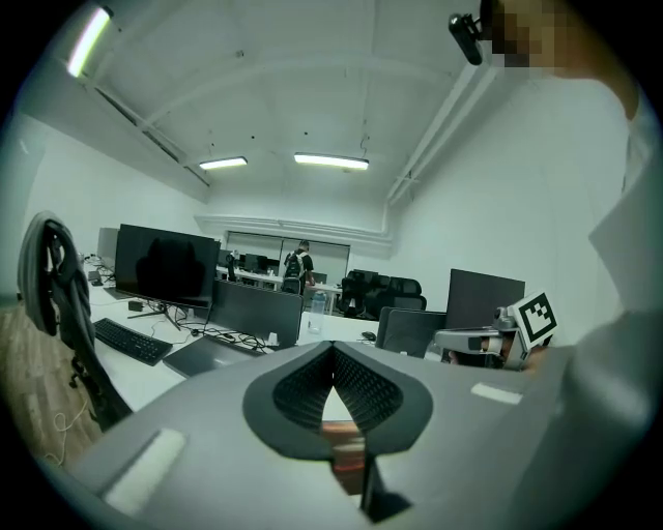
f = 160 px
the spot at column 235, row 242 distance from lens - 4.05 metres
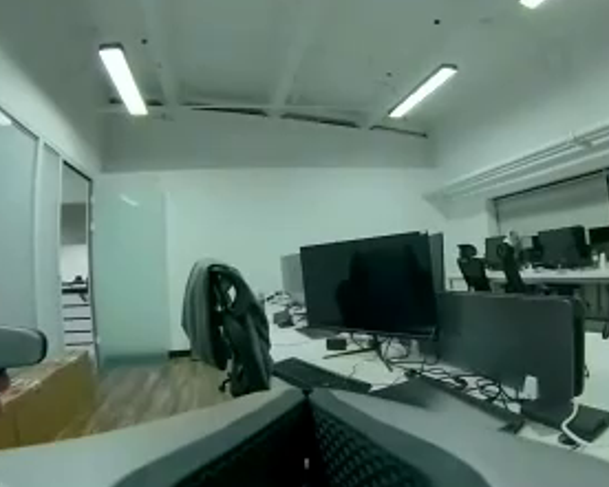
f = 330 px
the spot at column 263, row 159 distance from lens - 4.48 metres
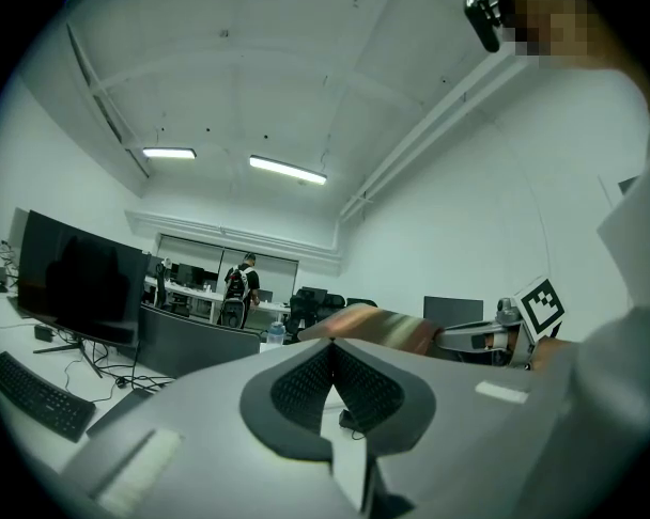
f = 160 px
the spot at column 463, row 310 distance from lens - 0.65 metres
